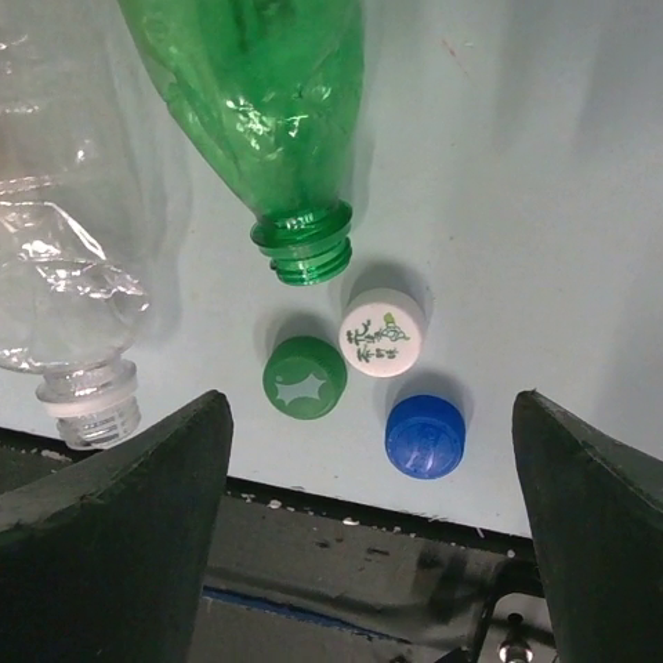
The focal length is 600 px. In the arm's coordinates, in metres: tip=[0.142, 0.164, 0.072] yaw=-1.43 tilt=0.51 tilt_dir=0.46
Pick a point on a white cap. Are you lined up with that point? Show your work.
White cap: pixel (384, 336)
Spot straight below the gripper: (401, 320)
Gap right in the picture ~ -0.005 m
Gap up in the picture ~ -0.006 m
Picture right, in the arm's axes = (cos(yaw), sin(yaw)) = (cos(-1.43), sin(-1.43)) = (0.140, -0.990)
Picture up, in the arm's axes = (-sin(yaw), cos(yaw)) = (0.990, 0.140)
Move = gap right * picture right + gap up * picture up = -0.005 * (0.140, -0.990) + (-0.006) * (0.990, 0.140) = (-0.007, 0.004) m
Target = tip + move = (0.142, 0.164) + (-0.007, 0.004) = (0.135, 0.168) m
Length of the move = sqrt((-0.007)**2 + 0.004**2) = 0.008 m
Lined up (within 0.02 m)? 0.008 < 0.02, so yes
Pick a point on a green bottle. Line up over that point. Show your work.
Green bottle: pixel (265, 83)
Spot straight below the gripper: (401, 320)
Gap right in the picture ~ -0.033 m
Gap up in the picture ~ 0.075 m
Picture right, in the arm's axes = (cos(yaw), sin(yaw)) = (cos(-1.43), sin(-1.43)) = (0.140, -0.990)
Picture up, in the arm's axes = (-sin(yaw), cos(yaw)) = (0.990, 0.140)
Move = gap right * picture right + gap up * picture up = -0.033 * (0.140, -0.990) + 0.075 * (0.990, 0.140) = (0.070, 0.043) m
Target = tip + move = (0.142, 0.164) + (0.070, 0.043) = (0.212, 0.207) m
Length of the move = sqrt(0.070**2 + 0.043**2) = 0.082 m
Lined up before the move (within 0.02 m)? 0.082 >= 0.02, so no
